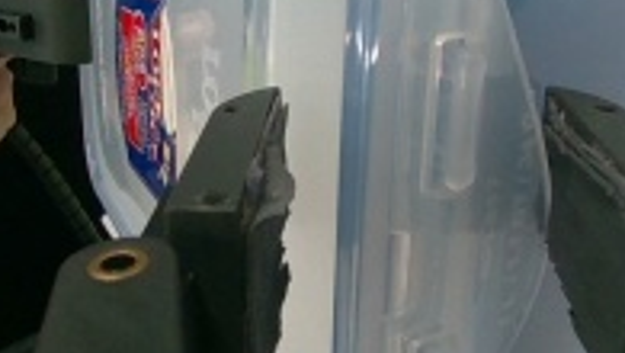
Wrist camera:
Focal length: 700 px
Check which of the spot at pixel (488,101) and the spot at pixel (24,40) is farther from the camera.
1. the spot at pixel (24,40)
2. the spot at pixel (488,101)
1. the spot at pixel (24,40)

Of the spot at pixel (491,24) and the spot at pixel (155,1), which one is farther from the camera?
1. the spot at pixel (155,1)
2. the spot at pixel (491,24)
1. the spot at pixel (155,1)

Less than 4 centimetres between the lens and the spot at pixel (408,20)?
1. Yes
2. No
2. No

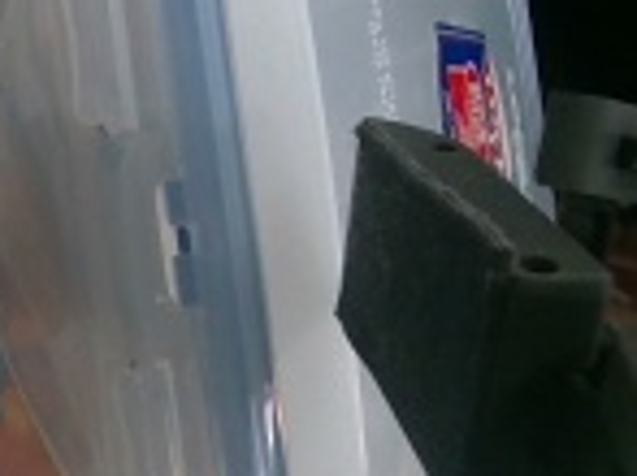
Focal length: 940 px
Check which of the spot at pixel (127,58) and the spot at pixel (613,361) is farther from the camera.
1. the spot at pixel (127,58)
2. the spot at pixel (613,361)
1. the spot at pixel (127,58)

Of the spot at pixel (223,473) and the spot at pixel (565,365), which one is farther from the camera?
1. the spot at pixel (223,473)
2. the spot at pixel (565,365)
1. the spot at pixel (223,473)

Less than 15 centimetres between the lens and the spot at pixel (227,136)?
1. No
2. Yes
2. Yes

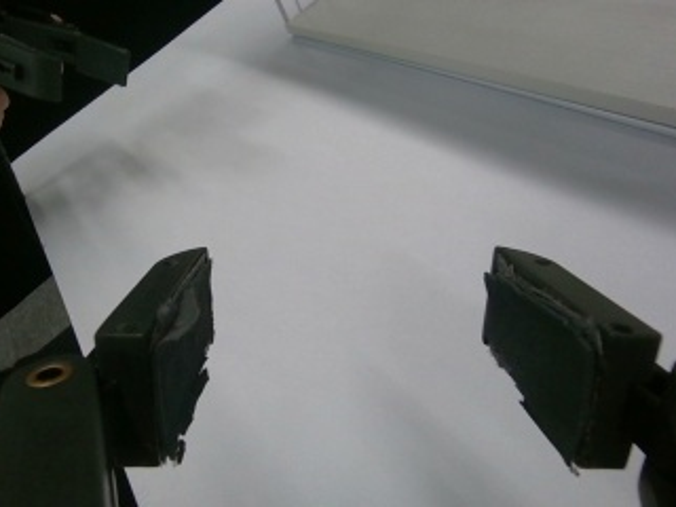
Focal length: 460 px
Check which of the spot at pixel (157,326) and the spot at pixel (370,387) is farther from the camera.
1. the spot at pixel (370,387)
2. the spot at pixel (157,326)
1. the spot at pixel (370,387)

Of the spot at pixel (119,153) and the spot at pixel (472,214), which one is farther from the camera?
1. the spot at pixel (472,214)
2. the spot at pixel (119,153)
2. the spot at pixel (119,153)

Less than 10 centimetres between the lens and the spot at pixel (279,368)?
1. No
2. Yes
1. No

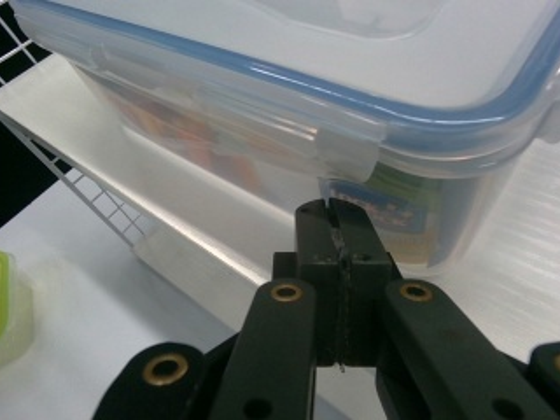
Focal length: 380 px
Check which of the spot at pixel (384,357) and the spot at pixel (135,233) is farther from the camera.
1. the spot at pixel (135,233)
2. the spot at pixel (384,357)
1. the spot at pixel (135,233)

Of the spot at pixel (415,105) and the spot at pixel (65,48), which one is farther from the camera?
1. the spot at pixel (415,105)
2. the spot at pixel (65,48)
2. the spot at pixel (65,48)

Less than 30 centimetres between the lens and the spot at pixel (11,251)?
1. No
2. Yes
1. No

